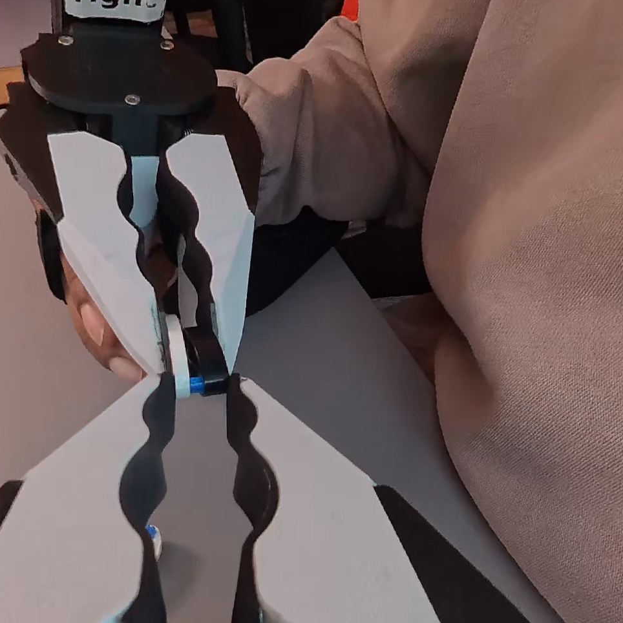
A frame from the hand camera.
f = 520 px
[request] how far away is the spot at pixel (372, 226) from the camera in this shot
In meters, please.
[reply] Estimated at 0.429 m.
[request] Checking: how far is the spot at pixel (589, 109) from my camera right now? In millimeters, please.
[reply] I'd say 214 mm.
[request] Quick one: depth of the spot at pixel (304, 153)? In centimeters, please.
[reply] It's about 36.4 cm away.
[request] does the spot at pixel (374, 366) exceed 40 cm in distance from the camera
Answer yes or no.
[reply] no
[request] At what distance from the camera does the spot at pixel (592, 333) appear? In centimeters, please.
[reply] Roughly 19.4 cm.
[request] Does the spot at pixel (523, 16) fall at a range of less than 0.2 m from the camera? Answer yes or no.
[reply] no
